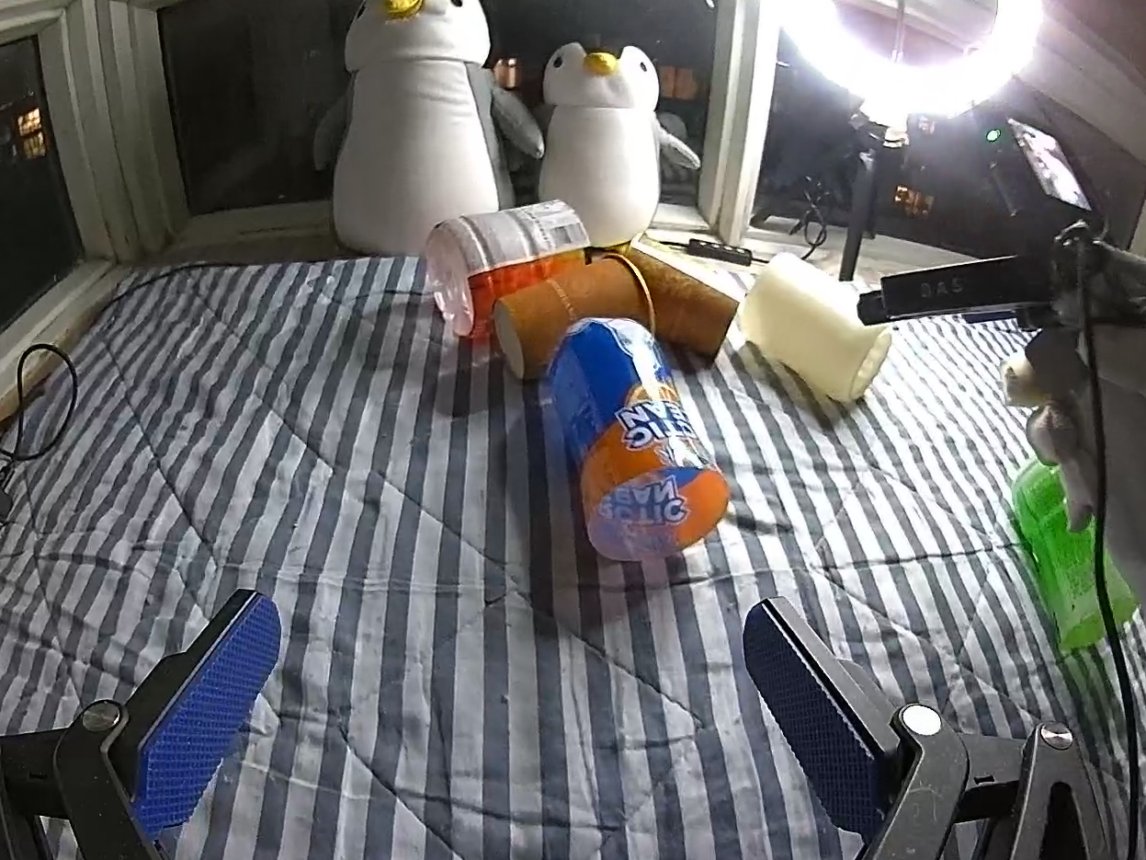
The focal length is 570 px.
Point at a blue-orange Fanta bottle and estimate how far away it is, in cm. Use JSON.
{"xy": [655, 492], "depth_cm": 22.9}
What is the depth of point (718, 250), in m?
0.55
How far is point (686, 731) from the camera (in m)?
0.20
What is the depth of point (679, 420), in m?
0.25
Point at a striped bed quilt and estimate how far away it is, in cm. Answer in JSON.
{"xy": [512, 753], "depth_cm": 18.9}
